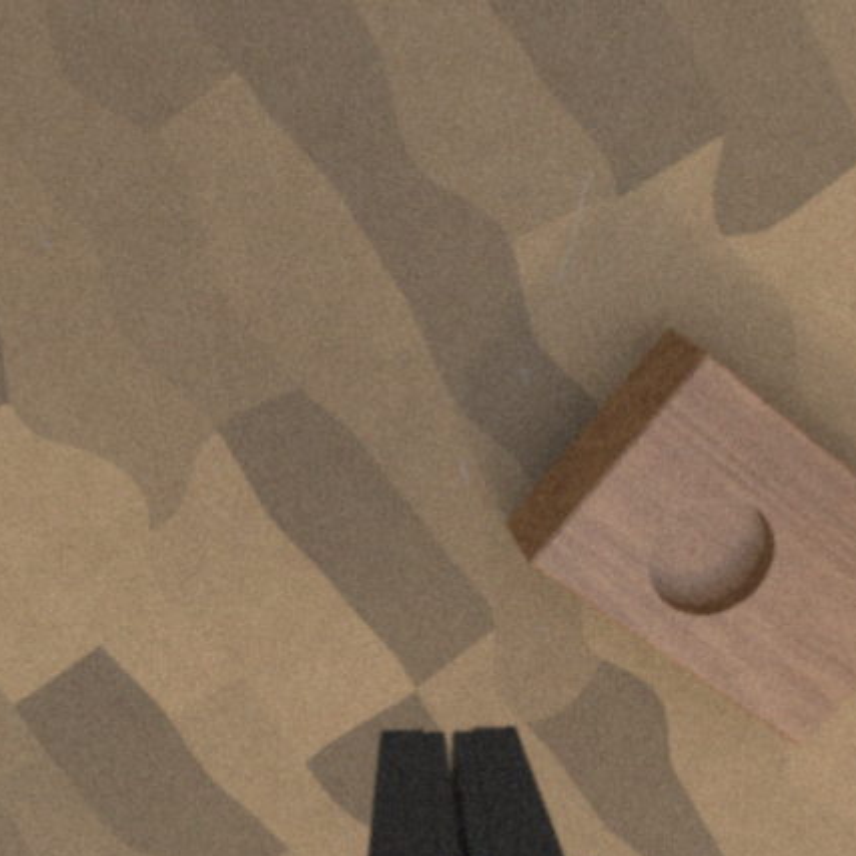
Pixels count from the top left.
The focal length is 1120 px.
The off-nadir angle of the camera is 22°.
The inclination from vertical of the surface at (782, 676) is 90°.
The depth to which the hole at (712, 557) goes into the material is 0.4 centimetres.
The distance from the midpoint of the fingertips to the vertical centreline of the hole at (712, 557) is 5.6 centimetres.
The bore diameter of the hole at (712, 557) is 2.1 centimetres.
